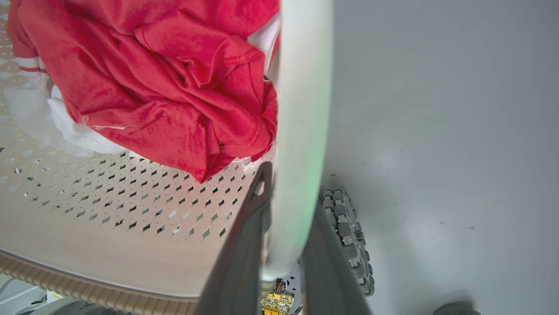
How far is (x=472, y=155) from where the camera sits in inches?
16.74

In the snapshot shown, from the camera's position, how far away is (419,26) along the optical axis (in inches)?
13.71

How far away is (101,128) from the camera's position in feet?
0.558

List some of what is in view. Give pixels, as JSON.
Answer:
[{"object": "robot wheel", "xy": [349, 236]}]

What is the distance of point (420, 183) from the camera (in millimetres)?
466

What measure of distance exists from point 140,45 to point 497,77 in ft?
1.734

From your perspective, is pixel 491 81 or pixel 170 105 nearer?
pixel 170 105

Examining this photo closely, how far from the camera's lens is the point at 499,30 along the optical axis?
1.072 feet

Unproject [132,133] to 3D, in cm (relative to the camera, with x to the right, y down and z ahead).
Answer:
(-11.8, -1.7, 17.3)

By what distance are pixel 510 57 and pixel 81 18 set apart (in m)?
0.570

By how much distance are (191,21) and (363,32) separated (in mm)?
323

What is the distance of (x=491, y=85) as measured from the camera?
36.6 cm

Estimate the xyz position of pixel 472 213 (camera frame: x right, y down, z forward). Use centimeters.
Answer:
(42.6, 12.8, 45.6)

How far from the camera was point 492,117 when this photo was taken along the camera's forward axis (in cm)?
38.9

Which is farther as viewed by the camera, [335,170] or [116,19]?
[335,170]

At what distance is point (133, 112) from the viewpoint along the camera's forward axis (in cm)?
16.4

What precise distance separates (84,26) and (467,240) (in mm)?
722

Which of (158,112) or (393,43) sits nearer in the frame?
(158,112)
